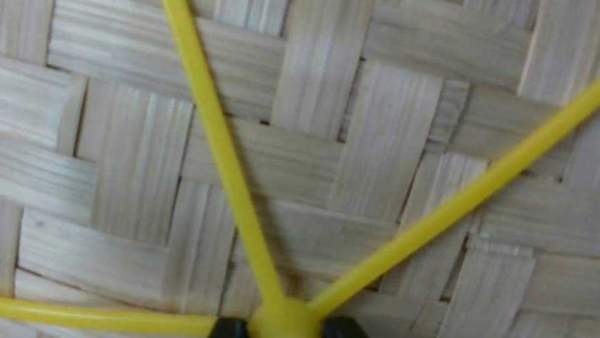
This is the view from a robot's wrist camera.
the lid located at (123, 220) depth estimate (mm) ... 122
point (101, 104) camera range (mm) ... 119
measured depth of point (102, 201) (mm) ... 122
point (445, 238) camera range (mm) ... 124
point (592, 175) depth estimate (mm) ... 123
